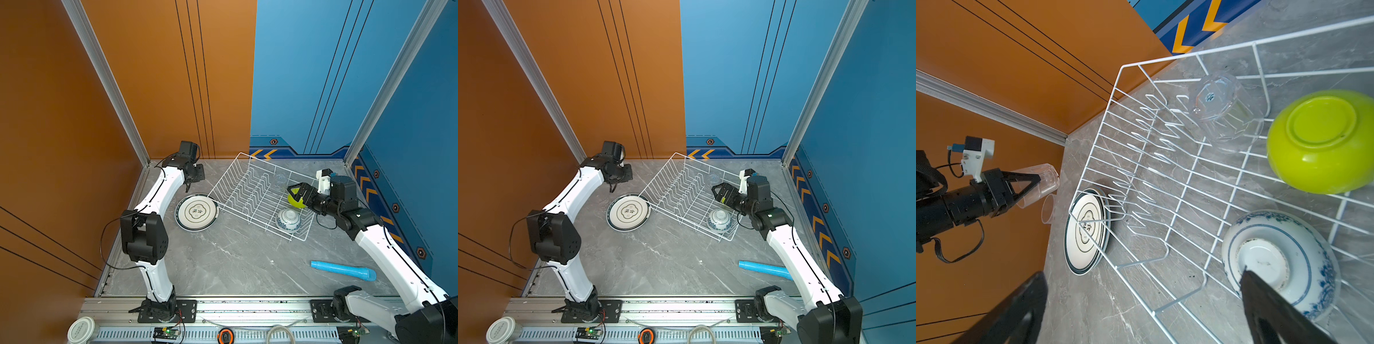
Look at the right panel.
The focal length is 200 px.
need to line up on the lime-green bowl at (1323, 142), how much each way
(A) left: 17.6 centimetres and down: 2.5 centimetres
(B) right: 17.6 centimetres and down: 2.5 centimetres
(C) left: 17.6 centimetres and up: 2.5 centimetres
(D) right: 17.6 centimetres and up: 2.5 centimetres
(D)

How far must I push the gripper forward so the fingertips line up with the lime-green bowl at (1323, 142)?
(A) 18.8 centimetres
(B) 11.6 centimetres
(B)

